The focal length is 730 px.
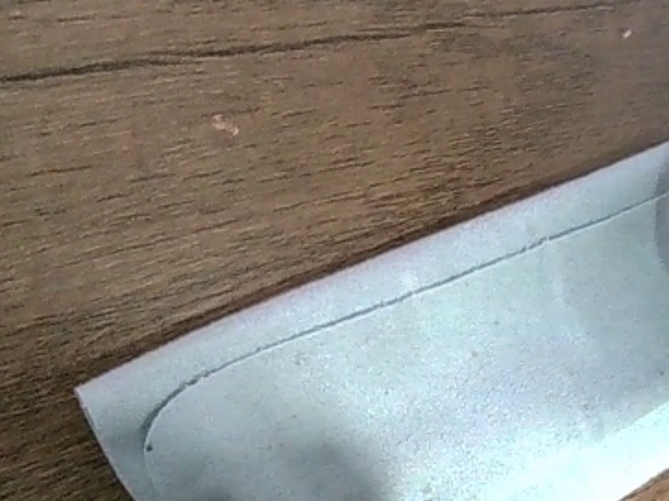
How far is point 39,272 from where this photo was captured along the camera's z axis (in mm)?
92

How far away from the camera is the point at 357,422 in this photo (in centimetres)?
10.2

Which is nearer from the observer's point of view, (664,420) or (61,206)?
(61,206)

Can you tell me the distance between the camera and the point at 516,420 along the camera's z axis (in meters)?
0.11

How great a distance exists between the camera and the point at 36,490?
3.49 inches

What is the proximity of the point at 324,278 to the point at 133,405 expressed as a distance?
0.110 feet

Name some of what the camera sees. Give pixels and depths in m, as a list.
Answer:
- light blue cloth (494,374): 0.113 m

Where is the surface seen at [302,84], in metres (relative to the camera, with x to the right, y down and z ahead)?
(-0.005, -0.025, 0.112)

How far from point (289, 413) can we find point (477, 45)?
71 mm

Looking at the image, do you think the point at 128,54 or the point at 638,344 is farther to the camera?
the point at 638,344

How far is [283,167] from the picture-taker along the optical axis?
10.9 centimetres

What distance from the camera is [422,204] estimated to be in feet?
0.39

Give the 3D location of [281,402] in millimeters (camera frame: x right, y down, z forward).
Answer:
(-7, 21, 99)

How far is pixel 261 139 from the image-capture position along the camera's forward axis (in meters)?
0.11

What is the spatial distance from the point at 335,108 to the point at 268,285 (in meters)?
0.03

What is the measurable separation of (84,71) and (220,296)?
3.6 centimetres

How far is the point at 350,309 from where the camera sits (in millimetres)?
105

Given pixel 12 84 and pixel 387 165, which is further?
pixel 387 165
